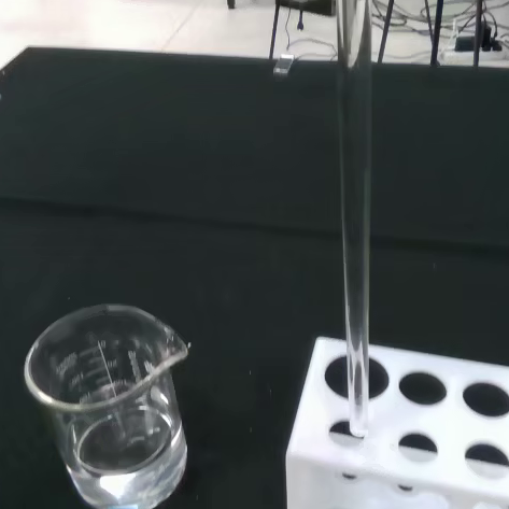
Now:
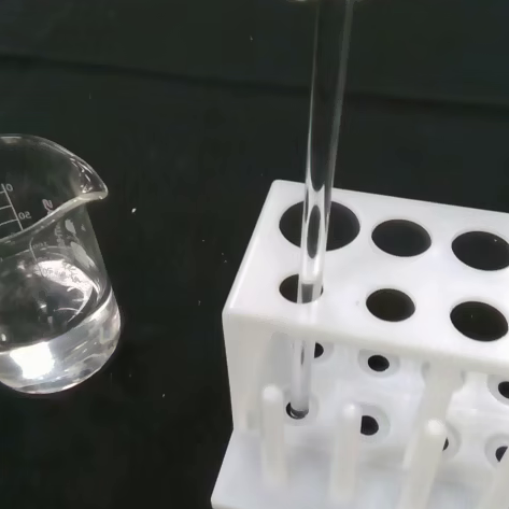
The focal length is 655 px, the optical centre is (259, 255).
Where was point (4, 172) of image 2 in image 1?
[101, 332]
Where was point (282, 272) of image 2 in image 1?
[330, 420]
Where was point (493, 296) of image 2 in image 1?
[497, 439]
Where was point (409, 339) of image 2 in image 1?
[435, 477]
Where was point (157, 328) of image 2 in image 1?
[217, 454]
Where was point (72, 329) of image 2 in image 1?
[154, 461]
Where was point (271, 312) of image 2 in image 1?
[326, 455]
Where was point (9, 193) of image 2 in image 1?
[102, 348]
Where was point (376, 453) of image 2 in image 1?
out of view
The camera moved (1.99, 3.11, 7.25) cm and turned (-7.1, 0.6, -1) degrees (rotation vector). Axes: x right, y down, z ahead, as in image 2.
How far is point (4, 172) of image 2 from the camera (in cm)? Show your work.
Match in image 1: (101, 332)
Lens distortion: small
Without the rotation = (101, 332) rotated by (7.1, -0.6, 1) degrees = (94, 248)
Disparity in x = 94 - 4 = 90 px
Pixels from centre = 94 - 259 = -165 px
Depth = (focal length · move right - pixels from centre · move ahead) / disparity = (655 · 1.99 - (-165) · 7.25) / 90 = (1303.45 - (-1196.25)) / 90 = 2499.7 / 90 = 27.8 cm
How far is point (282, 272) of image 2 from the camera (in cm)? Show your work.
Match in image 1: (330, 420)
Lens distortion: small
Without the rotation = (330, 420) rotated by (7.1, -0.6, 1) degrees = (319, 337)
Disparity in y = 337 - 272 = 65 px
Pixels from centre = 337 - 255 = 82 px
Depth = (focal length · move down - pixels from centre · move ahead) / disparity = (655 · 3.11 - 82 · 7.25) / 65 = (2037.05 - 594.5) / 65 = 1442.55 / 65 = 22.2 cm
